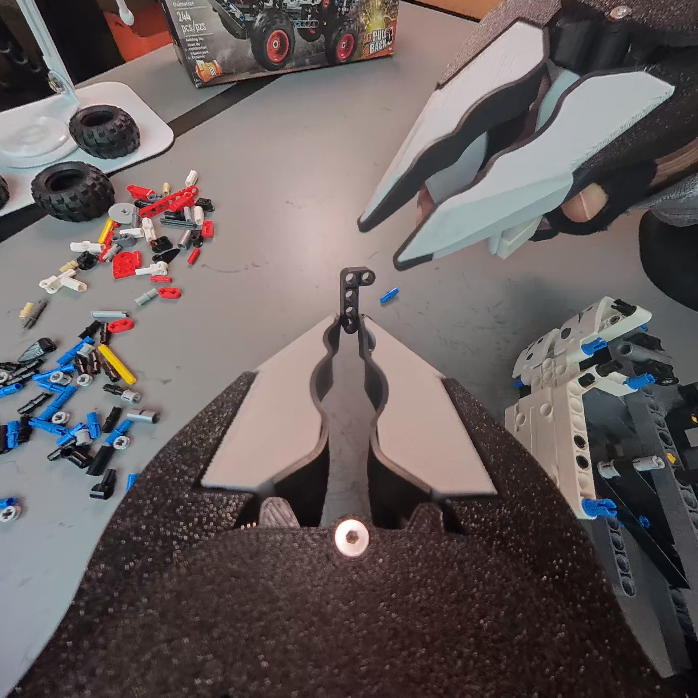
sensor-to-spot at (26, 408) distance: 0.182 metres
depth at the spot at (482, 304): 0.228 metres
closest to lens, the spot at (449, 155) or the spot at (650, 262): The spot at (449, 155)
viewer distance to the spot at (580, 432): 0.120 metres
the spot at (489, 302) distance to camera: 0.229 metres
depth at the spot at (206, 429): 0.076 metres
